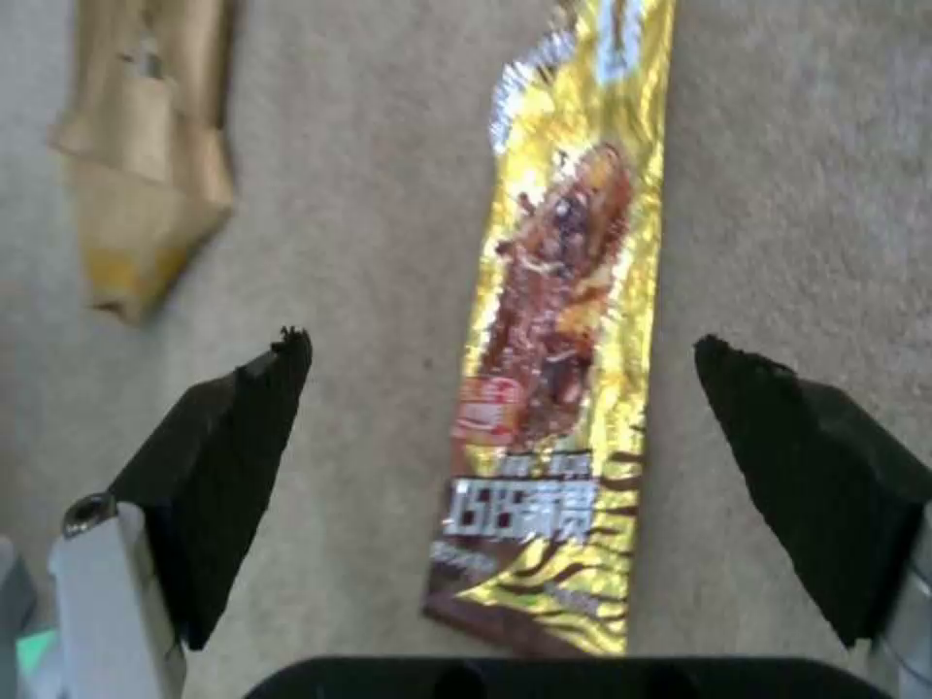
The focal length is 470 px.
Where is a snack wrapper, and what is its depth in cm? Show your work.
Location: (532, 549)
Opposite edges: (472, 315), (651, 332)
Span in pixels = √((651 − 472)² + (332 − 315)²) = 180 px
Real span ≈ 6.6 cm
Distance = focal length × real span ÷ span in pixels = 470 × 6.6 ÷ 180 = 17.2 cm
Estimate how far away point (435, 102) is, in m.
0.22
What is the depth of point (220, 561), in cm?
8.2
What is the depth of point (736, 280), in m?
0.16
